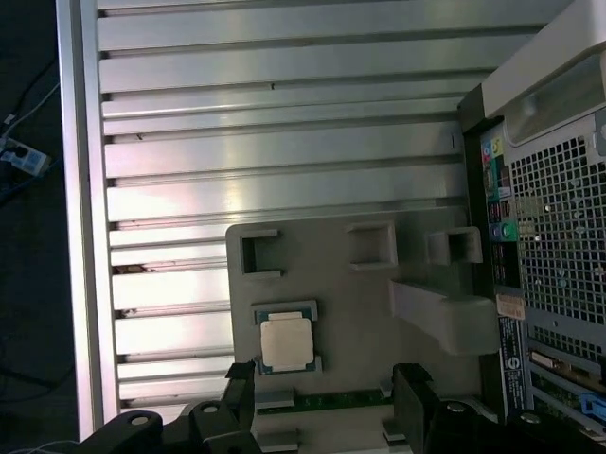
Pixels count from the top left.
How far off is the chip near [286, 343] from whoever took this picture in cm? -> 31.4
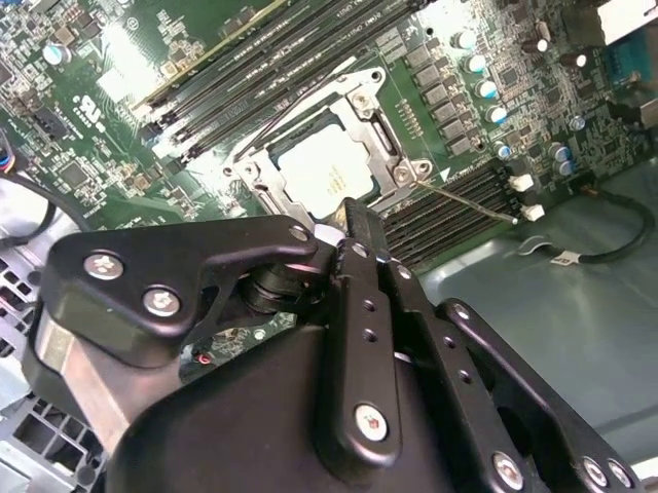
How far off is the thin metal lever near [478, 205] from whoever took this picture in cm? -> 23.9
